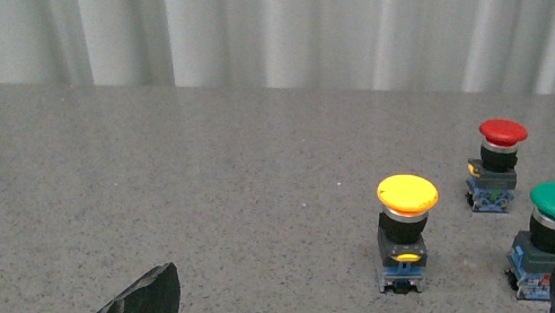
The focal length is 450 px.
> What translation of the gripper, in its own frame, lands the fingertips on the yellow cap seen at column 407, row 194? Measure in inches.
right by 2, then down by 3, then forward by 6
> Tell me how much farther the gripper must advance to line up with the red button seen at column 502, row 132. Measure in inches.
10
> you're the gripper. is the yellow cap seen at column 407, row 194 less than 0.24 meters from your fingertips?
yes
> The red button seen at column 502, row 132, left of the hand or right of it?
right
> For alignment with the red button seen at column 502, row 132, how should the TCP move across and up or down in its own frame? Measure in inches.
right by 6, then down by 3
